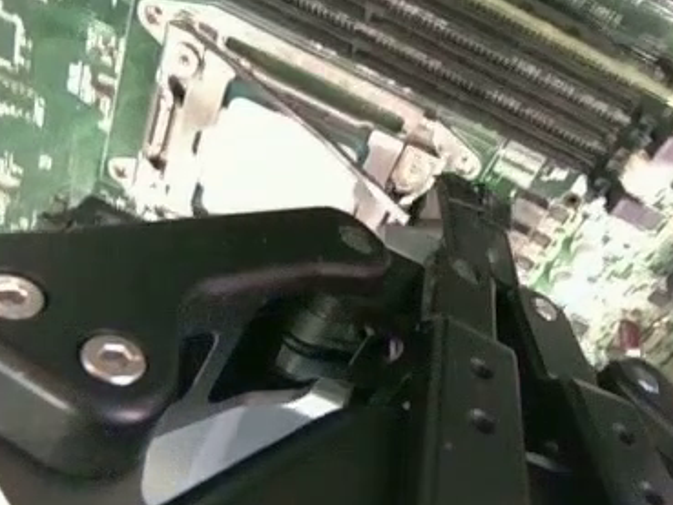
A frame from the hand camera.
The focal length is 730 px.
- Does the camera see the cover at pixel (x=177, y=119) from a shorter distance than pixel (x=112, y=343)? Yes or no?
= No
